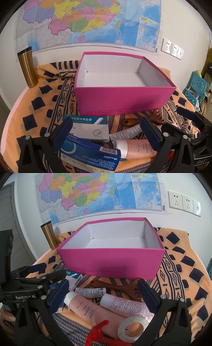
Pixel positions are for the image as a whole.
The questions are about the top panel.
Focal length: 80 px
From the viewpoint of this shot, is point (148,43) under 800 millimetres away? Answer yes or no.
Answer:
Yes
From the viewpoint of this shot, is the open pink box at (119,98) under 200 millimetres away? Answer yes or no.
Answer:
Yes
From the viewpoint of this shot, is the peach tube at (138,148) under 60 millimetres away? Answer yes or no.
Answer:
No
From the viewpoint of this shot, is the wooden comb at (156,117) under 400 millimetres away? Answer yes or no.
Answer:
Yes
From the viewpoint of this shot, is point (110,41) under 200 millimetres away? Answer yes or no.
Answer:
No
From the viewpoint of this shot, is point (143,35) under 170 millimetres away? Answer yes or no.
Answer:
No
